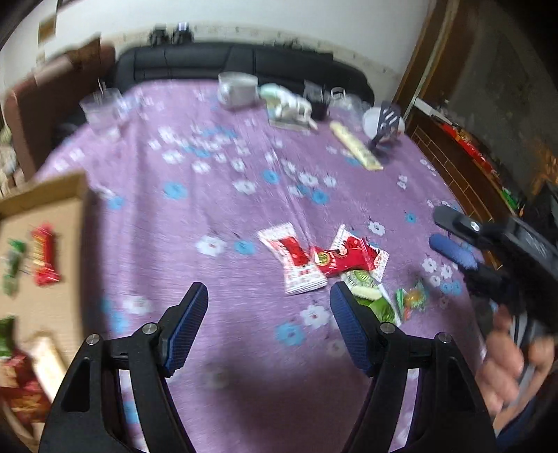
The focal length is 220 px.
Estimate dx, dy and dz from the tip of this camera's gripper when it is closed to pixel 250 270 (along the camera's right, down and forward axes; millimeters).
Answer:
(-16, 4, 63)

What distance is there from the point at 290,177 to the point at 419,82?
1660 mm

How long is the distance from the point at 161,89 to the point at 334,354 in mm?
659

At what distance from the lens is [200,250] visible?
19.5 cm

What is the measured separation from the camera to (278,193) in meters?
0.26

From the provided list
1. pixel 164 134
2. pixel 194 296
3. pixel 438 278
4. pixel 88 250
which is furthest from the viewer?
pixel 164 134

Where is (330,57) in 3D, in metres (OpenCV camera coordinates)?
(0.437, -1.205, 1.115)

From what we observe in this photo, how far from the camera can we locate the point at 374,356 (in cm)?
6.0

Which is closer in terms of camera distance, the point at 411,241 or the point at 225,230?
the point at 225,230

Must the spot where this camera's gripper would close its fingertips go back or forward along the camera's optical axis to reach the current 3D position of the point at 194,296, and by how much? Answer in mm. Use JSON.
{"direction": "back", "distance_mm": 36}

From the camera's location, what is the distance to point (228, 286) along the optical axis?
0.18 metres

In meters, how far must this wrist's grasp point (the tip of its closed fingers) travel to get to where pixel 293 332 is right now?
0.07

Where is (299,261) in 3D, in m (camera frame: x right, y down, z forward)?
(0.027, 0.030, 0.190)

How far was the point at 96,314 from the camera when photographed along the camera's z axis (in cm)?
12.9

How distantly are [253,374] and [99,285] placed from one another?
0.15 metres

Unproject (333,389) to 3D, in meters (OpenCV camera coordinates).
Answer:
(0.054, 0.135, 0.136)

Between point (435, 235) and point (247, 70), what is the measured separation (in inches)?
53.76

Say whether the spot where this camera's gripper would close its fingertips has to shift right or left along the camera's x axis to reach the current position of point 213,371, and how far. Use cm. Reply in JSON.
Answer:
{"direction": "left", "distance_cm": 4.1}

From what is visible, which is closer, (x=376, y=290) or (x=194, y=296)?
(x=194, y=296)

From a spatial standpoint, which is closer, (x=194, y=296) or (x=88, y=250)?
(x=194, y=296)

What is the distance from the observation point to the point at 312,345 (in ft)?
0.53

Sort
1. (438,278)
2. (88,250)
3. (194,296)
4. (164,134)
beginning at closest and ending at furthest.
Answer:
(194,296) < (88,250) < (438,278) < (164,134)

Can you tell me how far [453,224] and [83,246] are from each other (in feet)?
1.06

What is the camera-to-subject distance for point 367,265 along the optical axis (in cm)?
20.0

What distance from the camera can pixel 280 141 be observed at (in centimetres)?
34.1

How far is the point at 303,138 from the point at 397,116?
8.82 inches

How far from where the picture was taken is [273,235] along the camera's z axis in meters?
0.22
